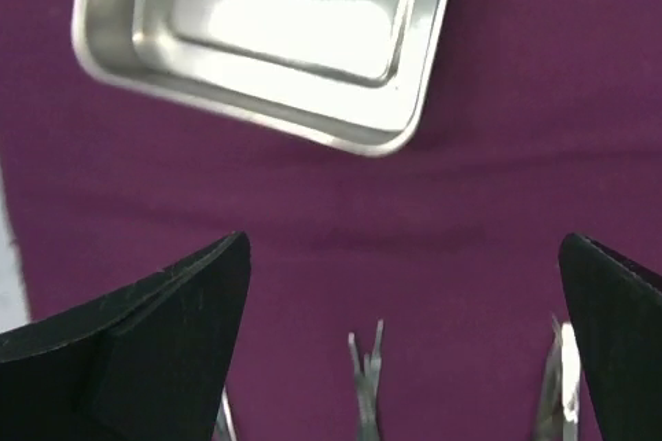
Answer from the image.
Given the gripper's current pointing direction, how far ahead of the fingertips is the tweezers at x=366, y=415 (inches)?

1.5 in.

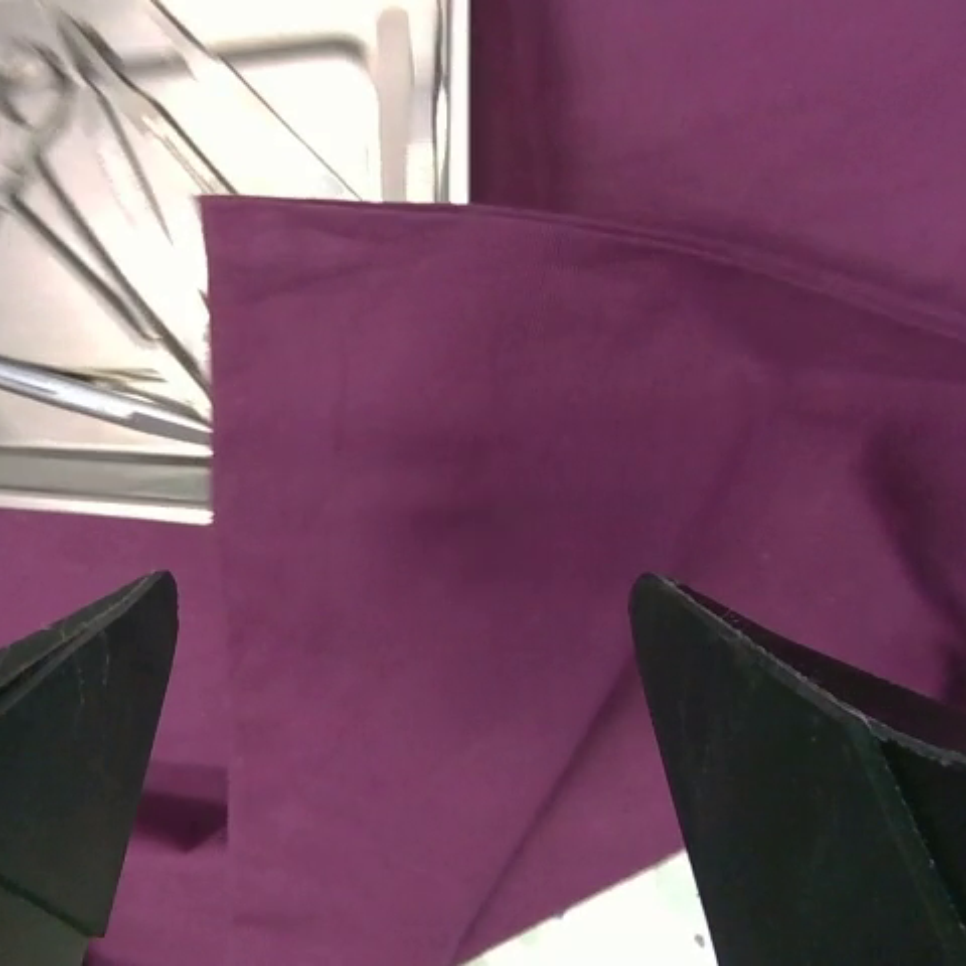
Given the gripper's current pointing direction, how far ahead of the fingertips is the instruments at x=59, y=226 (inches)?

5.6 in.

